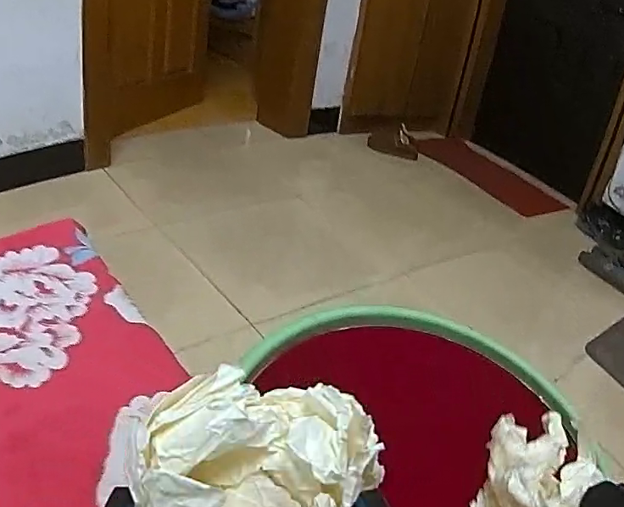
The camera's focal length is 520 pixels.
Prompt: Depth of the point at pixel column 253, row 477 from the viewer? Tell me briefly.
Response: Estimated at 0.10 metres.

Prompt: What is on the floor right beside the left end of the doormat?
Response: A brown shoe or slipper

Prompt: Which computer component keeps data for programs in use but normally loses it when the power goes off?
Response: RAM

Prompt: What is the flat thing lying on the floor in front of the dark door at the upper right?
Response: A reddish doormat

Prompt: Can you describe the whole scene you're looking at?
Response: I'm looking across a room with beige floor tiles, towards an open wooden door on the left and a dark door with a mat on the right. Close to me are a red cloth with white flowers and a round, dark red surface with a green rim. Crumpled cream-coloured material, like paper or cloth, sits at the bottom of my view.

